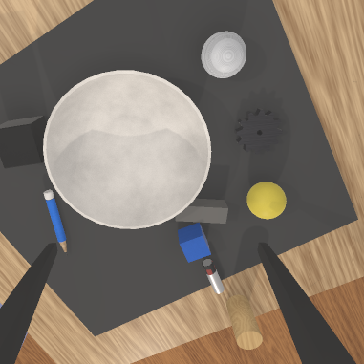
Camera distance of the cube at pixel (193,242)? Estimated at 37.3 centimetres.
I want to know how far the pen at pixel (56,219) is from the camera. 36.7 centimetres or so.
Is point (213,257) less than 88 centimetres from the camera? Yes.
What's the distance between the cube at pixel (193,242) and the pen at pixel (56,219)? Around 17.0 centimetres.
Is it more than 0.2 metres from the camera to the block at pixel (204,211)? Yes.
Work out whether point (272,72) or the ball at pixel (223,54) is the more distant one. I think point (272,72).
